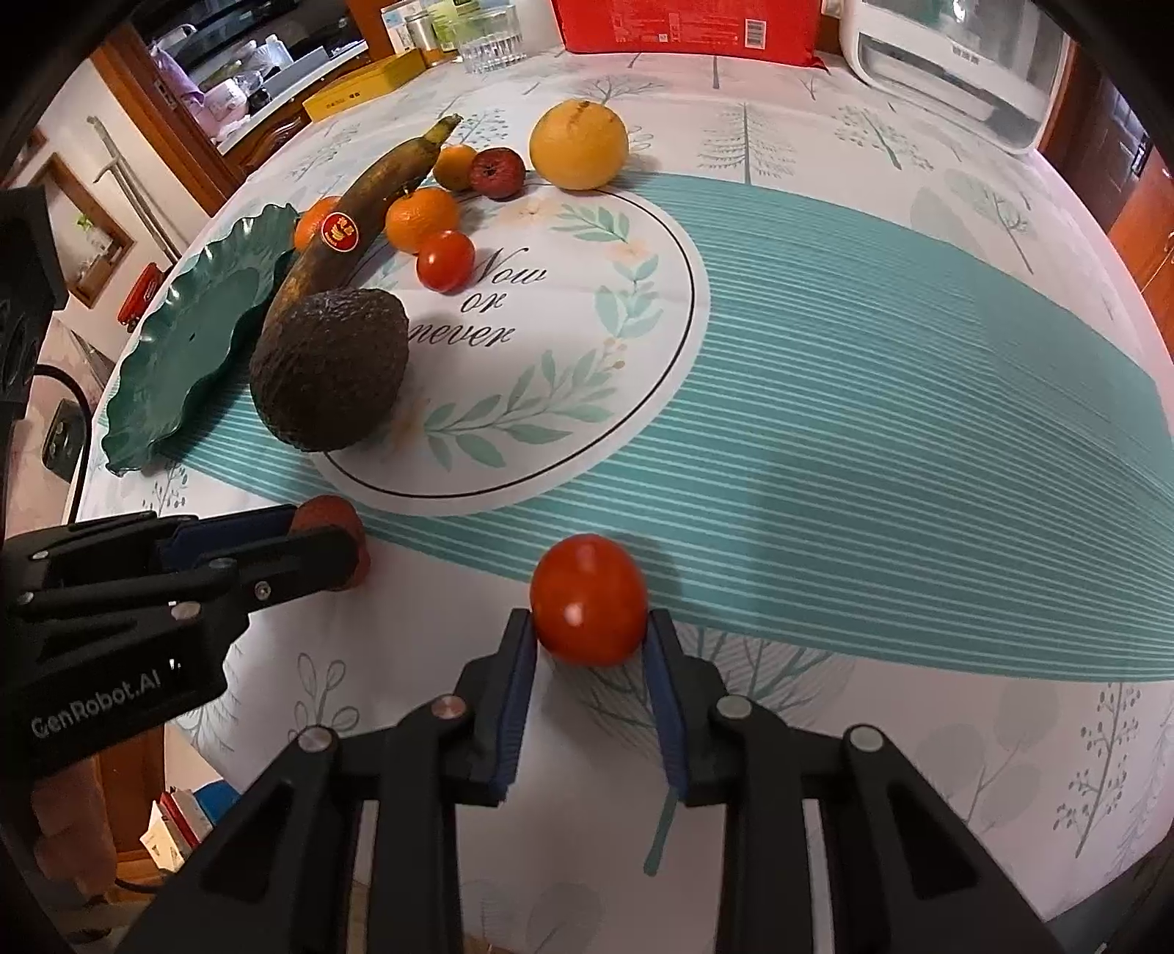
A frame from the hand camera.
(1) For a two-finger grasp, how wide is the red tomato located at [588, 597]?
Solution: The true width of the red tomato located at [588, 597] is 3.1 cm.
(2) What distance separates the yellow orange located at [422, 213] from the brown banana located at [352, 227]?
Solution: Measured point to point, the yellow orange located at [422, 213] and the brown banana located at [352, 227] are 4.2 cm apart.
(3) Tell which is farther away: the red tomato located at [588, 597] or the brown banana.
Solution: Comparing the brown banana and the red tomato located at [588, 597], the more distant object is the brown banana.
